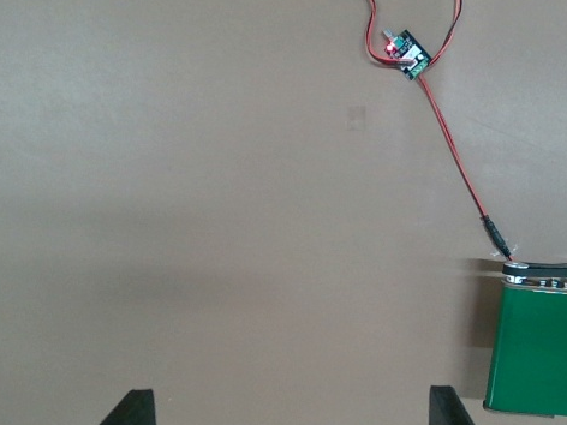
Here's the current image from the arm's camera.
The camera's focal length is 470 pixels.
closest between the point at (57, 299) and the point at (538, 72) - The point at (538, 72).
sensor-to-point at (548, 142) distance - 54.5 cm.
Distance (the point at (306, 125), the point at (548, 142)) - 29.8 cm.
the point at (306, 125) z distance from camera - 56.8 cm.
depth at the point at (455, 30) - 53.9 cm.
